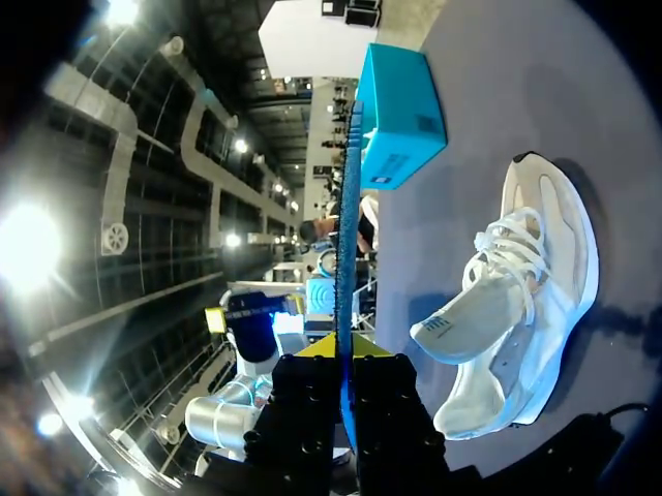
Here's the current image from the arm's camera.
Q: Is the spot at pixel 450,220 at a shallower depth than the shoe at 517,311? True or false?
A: False
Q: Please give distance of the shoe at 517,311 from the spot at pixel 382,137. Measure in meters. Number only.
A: 0.352
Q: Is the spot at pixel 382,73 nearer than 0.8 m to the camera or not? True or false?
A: True
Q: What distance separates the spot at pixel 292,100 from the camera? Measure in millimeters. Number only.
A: 6090
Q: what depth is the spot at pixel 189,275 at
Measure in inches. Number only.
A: 196.9
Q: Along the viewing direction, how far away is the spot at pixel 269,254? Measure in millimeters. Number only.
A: 7160
